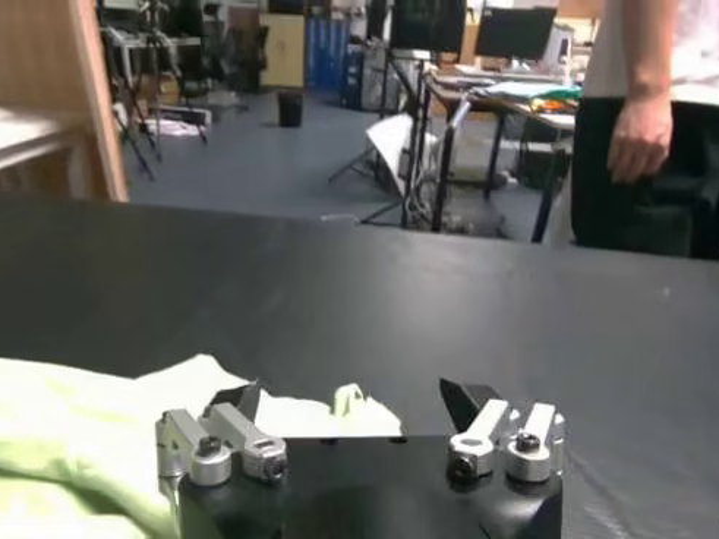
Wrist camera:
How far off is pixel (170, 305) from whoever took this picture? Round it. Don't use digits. Forty-one centimetres
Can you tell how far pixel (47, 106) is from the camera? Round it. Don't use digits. One hundred thirty-seven centimetres
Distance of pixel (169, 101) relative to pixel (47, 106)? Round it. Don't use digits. Three hundred ninety-six centimetres
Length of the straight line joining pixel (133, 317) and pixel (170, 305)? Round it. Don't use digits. Three centimetres
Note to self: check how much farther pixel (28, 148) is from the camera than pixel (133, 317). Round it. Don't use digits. Fifty-nine centimetres
